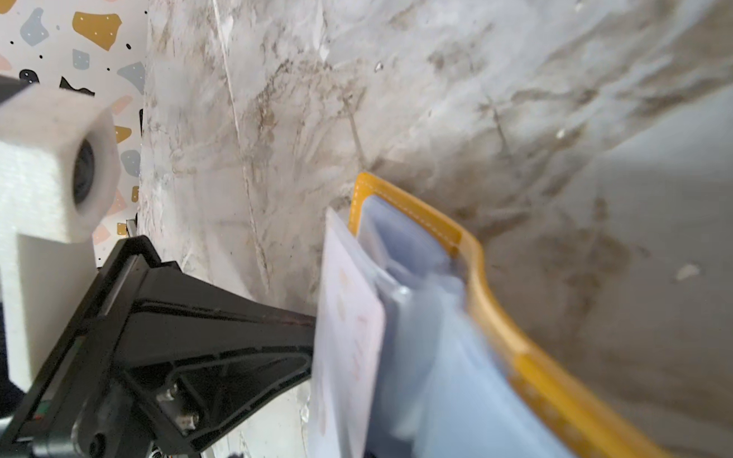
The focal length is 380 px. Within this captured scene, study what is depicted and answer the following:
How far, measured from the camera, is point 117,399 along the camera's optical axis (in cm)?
10.9

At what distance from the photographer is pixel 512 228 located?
10.5 cm

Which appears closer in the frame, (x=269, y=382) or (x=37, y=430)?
(x=37, y=430)

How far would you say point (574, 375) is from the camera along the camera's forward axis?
0.305ft

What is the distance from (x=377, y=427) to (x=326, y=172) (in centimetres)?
10.4

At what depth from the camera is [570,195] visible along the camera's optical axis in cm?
9.6

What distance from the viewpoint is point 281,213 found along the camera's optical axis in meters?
0.192

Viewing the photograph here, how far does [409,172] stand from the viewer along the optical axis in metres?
0.131

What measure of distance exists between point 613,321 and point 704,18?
0.055 m

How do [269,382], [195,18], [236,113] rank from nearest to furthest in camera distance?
[269,382], [236,113], [195,18]

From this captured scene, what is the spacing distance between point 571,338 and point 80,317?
15.5 centimetres

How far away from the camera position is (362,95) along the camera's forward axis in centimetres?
14.8

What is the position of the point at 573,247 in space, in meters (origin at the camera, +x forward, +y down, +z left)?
(0.095, 0.004, -0.045)

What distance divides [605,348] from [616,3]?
68mm

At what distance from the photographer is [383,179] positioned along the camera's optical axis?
0.457 ft

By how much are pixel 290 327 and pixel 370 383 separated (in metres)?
0.065

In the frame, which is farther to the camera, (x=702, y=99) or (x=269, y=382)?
(x=269, y=382)

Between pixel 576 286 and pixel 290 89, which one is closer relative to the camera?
pixel 576 286

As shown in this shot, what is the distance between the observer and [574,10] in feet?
0.321

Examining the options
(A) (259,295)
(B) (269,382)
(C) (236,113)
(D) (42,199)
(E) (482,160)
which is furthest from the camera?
(C) (236,113)

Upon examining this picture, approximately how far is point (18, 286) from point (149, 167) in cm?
38.8

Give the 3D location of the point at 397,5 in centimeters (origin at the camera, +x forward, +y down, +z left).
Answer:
(13.6, -7.0, -0.9)

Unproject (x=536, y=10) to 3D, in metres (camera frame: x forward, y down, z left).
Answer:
(0.104, -0.049, -0.039)
